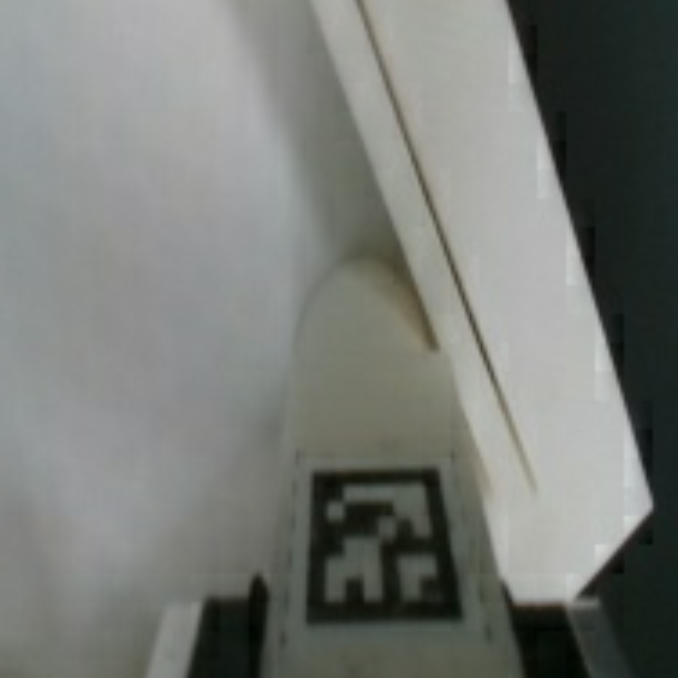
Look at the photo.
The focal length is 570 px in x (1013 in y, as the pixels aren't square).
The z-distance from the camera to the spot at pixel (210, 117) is 12.6cm.
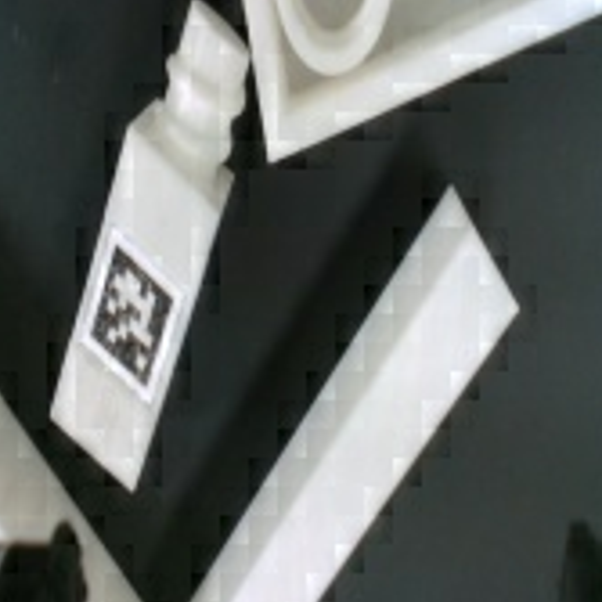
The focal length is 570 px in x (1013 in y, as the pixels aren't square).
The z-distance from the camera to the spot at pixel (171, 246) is 17.3cm.
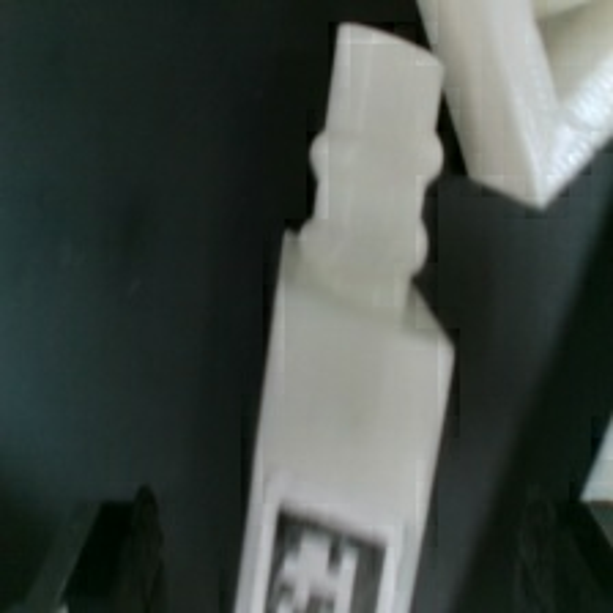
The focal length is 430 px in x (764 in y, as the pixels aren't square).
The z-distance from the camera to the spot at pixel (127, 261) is 9.6cm.
